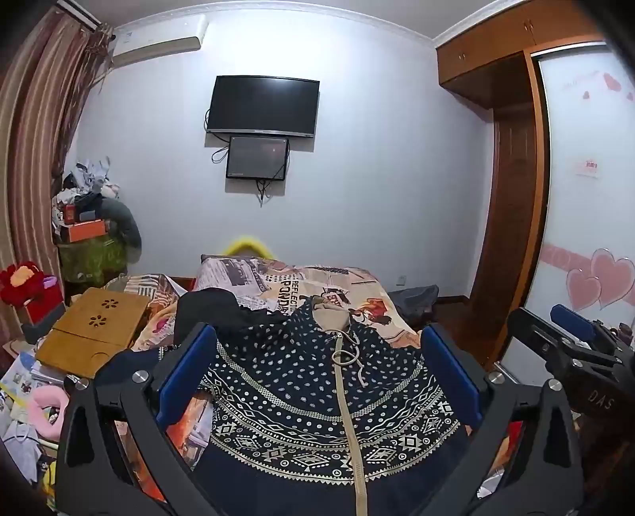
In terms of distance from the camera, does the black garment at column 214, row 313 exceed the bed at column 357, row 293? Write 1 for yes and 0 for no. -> 0
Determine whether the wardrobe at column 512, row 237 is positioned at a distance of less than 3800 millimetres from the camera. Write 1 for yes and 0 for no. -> 1
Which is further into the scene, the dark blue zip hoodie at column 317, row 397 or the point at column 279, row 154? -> That would be the point at column 279, row 154.
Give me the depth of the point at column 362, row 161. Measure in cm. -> Looks like 167.1 centimetres.
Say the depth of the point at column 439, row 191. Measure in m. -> That's 1.859 metres.
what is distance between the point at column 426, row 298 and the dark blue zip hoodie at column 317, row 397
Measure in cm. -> Estimated: 157.1 centimetres.
